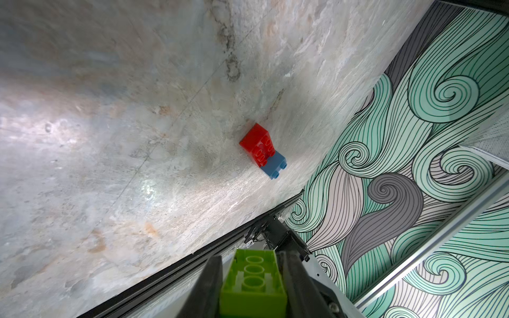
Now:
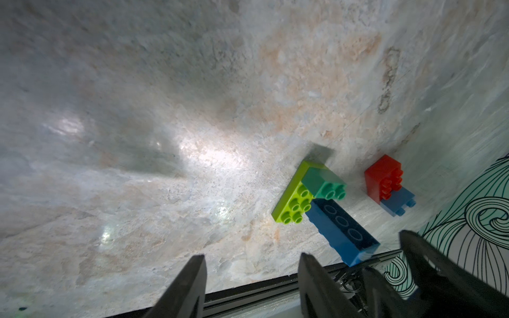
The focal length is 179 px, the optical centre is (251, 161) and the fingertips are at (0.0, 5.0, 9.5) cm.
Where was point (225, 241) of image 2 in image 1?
[56, 265]
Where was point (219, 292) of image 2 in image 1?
[96, 308]
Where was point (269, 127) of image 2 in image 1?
[28, 110]
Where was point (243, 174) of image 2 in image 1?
[23, 185]
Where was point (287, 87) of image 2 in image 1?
[24, 43]
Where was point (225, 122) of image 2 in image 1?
out of view
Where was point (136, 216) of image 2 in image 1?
out of view
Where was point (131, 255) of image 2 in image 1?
out of view
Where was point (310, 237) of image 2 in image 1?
[202, 215]
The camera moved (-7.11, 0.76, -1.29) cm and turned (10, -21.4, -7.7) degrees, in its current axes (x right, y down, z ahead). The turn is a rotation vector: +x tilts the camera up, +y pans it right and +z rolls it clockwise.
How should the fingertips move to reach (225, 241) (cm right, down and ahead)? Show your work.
Match in image 1: (56, 265)
Lens distortion: small
Corrected for the turn = (56, 265) rotated by (-10, 21.4, 7.7) degrees = (143, 255)
Shift in x = 143 - 225 = -82 px
Pixels from centre = 143 - 251 = -108 px
Depth = (focal length * move right - pixels from centre * move ahead) / shift = (179 * (-7.11) - (-108) * (-1.29)) / (-82) = (-1272.69 - 139.32) / (-82) = -1412.01 / (-82) = 17.2 cm
Right of the camera ≈ -2.5 cm
Down from the camera ≈ 7.1 cm
Offset = (right, down, depth) - fingertips = (-2.5, 7.1, 17.2) - (0.0, 5.0, 9.5) = (-2.5, 2.1, 7.7) cm
Would closing now pinch that exact spot? no
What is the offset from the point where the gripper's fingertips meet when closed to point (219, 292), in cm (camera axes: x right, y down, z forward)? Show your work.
Match in image 1: (96, 308)
Lens distortion: small
Corrected for the turn = (96, 308) rotated by (-10, 21.4, 7.7) degrees = (158, 306)
Shift in x = 158 - 219 = -61 px
Pixels from centre = 158 - 251 = -93 px
Depth = (focal length * move right - pixels from centre * move ahead) / shift = (179 * (-7.11) - (-93) * (-1.29)) / (-61) = (-1272.69 - 119.97) / (-61) = -1392.66 / (-61) = 22.8 cm
Right of the camera ≈ -4.0 cm
Down from the camera ≈ 15.7 cm
Offset = (right, down, depth) - fingertips = (-4.0, 15.7, 22.8) - (0.0, 5.0, 9.5) = (-4.0, 10.7, 13.3) cm
Would closing now pinch that exact spot? no
